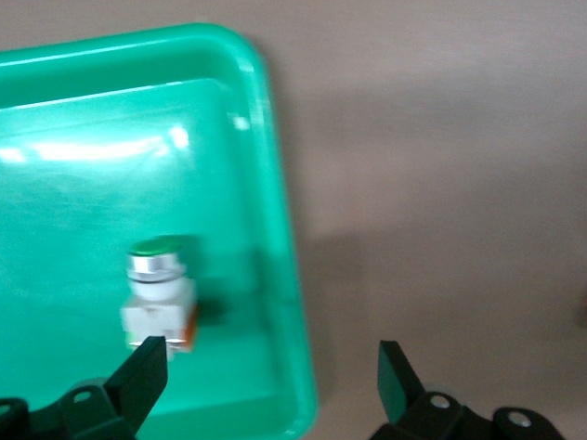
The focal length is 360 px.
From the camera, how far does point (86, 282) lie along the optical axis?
0.725 ft

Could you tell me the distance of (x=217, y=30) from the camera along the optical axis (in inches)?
6.60

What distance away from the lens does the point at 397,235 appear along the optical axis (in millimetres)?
228

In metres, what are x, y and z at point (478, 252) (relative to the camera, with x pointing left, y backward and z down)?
(-0.122, -0.235, 0.022)

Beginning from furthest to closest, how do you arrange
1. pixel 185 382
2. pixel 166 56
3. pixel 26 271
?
pixel 185 382 → pixel 26 271 → pixel 166 56

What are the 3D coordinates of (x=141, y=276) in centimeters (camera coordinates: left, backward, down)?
(8.0, -19.0, 3.0)

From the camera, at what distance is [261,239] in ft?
0.69

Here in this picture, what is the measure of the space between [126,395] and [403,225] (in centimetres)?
17.5

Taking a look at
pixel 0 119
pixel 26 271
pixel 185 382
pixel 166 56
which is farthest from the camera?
pixel 185 382

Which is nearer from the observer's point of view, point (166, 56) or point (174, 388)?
point (166, 56)

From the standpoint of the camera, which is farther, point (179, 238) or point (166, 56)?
point (179, 238)

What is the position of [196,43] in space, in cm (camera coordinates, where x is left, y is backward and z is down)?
(4.6, -16.9, -8.3)

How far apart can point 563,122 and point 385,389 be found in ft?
0.65

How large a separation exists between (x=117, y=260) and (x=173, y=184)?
60 mm

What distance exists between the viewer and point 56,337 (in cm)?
22.9

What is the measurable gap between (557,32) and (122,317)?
0.31 meters

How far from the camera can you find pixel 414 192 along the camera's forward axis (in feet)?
0.73

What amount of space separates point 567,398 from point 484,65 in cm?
25.5

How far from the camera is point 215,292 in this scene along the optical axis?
0.747 ft

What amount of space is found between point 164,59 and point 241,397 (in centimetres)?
21.7

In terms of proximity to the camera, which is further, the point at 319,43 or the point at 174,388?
the point at 174,388

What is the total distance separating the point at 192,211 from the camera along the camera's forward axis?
21.4cm

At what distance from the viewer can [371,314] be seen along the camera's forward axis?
24.1 centimetres
